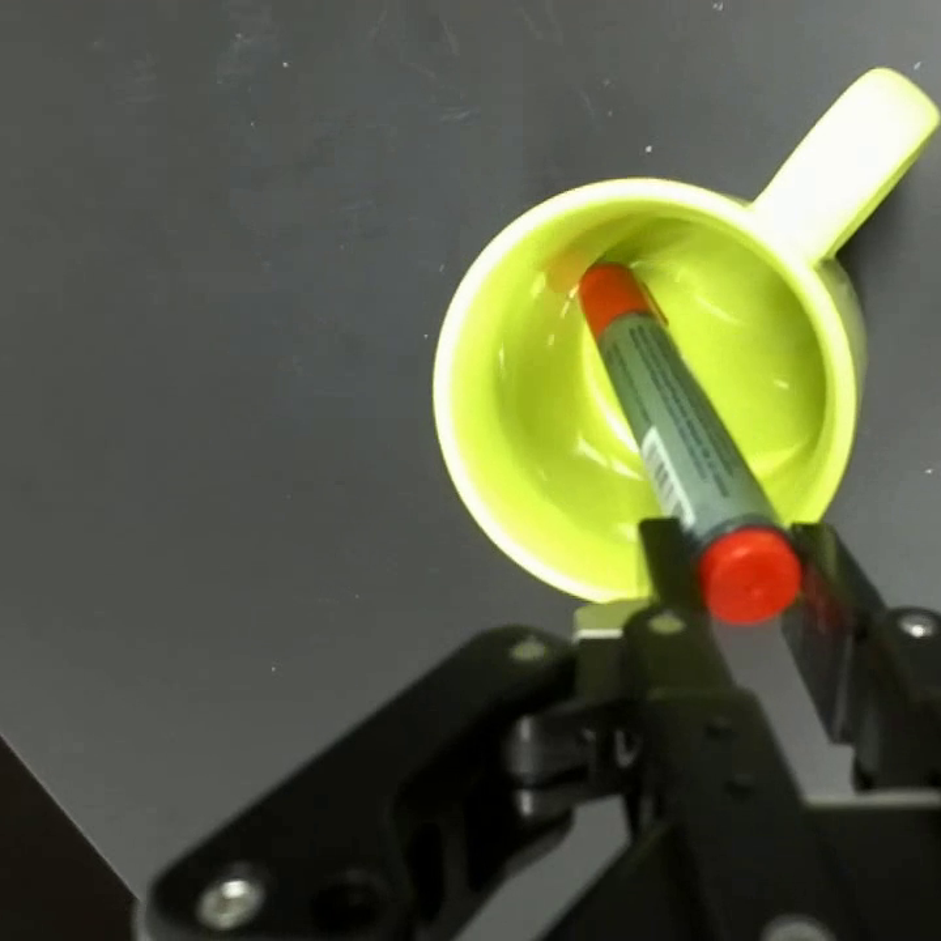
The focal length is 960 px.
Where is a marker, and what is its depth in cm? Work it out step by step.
Location: (676, 413)
Endpoints: (643, 459), (723, 423)
Span in pixels = √((723 − 643)² + (459 − 423)²) = 88 px
True span ≈ 1.6 cm
Depth = focal length × true span ÷ span in pixels = 960 × 1.6 ÷ 88 = 17.5 cm
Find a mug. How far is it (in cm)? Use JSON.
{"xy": [456, 405], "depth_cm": 20.3}
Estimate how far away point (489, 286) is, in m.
0.20
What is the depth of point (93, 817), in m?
0.42
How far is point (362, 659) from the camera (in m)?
0.35
